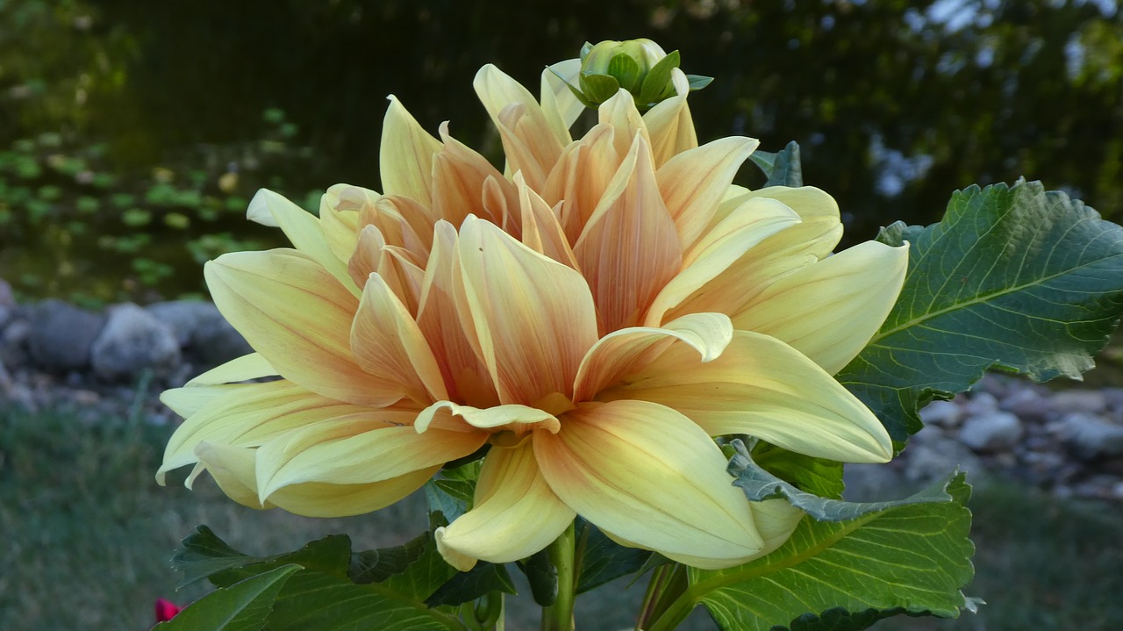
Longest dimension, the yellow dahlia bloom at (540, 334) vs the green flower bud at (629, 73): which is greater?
the yellow dahlia bloom
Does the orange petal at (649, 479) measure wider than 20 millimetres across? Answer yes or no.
yes
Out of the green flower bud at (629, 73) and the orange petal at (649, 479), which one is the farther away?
the green flower bud
